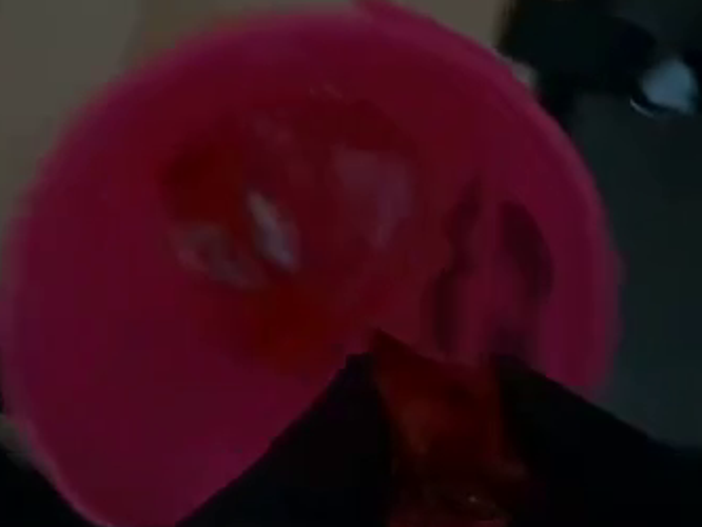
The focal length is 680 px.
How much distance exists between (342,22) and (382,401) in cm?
8.8

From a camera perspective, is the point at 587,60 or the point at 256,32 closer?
the point at 256,32

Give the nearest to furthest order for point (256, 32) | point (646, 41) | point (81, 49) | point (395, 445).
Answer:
point (395, 445), point (256, 32), point (81, 49), point (646, 41)

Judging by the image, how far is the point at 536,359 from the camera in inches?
7.56

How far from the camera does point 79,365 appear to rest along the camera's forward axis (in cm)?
17.0

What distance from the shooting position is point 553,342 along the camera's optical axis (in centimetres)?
18.8

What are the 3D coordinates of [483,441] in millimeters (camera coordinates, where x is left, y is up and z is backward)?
(-17, -23, -87)

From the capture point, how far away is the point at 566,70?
10.25 inches

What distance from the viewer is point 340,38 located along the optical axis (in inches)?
5.75

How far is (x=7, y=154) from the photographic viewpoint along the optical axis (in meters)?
0.251

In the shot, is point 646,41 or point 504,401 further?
point 646,41

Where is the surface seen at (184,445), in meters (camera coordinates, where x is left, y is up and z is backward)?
(0.045, -0.050, -0.187)

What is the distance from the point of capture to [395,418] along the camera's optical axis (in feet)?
0.281

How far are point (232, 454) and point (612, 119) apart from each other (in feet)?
0.668

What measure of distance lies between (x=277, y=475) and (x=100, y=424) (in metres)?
0.121

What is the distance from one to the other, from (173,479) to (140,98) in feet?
0.320

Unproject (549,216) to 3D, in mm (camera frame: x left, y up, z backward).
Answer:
(-53, 13, -180)

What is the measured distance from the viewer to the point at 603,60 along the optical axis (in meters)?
0.261

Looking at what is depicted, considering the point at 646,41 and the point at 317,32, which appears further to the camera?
the point at 646,41

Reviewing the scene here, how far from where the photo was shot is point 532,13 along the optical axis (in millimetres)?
255

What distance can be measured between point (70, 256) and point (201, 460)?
0.065m

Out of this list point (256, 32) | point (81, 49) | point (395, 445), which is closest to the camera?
point (395, 445)
